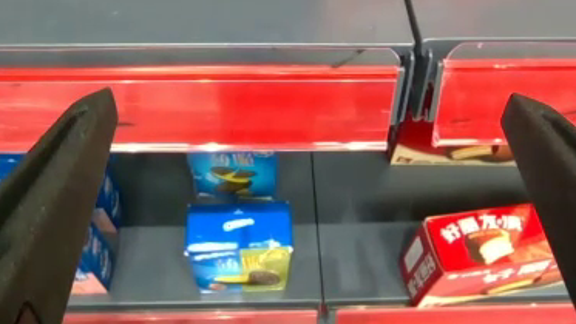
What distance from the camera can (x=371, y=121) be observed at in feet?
0.757

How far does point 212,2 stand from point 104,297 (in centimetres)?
44.4

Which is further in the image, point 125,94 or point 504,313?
point 504,313

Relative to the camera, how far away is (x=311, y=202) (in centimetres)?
64.0

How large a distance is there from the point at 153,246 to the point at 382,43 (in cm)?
45.7

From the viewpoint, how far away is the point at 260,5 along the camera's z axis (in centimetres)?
22.6

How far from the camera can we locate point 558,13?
22.8cm

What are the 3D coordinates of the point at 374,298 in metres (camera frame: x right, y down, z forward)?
(0.099, 0.155, 0.591)

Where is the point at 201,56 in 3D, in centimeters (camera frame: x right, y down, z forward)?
(-3.7, -4.5, 21.3)

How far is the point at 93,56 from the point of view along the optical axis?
210mm

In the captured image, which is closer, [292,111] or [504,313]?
[292,111]

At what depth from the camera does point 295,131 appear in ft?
0.762

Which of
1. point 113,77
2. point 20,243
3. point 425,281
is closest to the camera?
point 20,243

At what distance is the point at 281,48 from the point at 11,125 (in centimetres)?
12.5

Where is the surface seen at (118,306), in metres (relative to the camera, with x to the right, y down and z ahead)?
(-0.188, 0.159, 0.570)

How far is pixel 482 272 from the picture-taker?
50.2 centimetres

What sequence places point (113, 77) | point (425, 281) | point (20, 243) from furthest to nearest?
point (425, 281), point (113, 77), point (20, 243)

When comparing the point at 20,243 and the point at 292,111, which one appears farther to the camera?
the point at 292,111

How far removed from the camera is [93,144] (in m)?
0.105

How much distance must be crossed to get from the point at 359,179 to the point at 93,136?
1.858ft

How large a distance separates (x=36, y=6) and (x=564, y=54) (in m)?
0.236

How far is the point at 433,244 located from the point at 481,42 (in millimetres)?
322

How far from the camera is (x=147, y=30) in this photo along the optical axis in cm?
21.6
